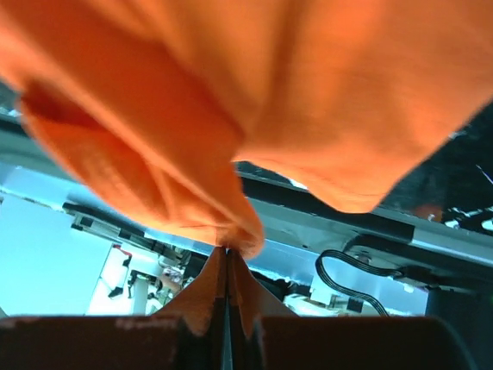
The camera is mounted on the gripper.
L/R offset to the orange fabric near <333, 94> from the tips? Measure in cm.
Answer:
Compared with the fingertips, the orange fabric sits off to the side by 3.2 centimeters right.
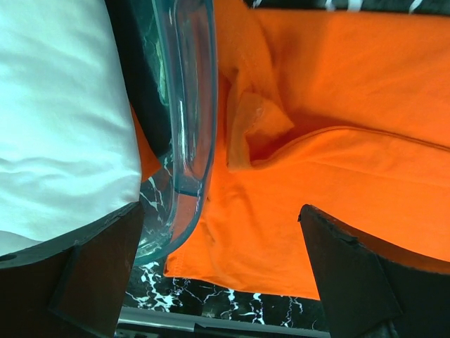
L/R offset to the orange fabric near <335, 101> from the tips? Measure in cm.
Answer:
Compared with the fingertips, the orange fabric near <335, 101> sits off to the side by 7.6 centimeters right.
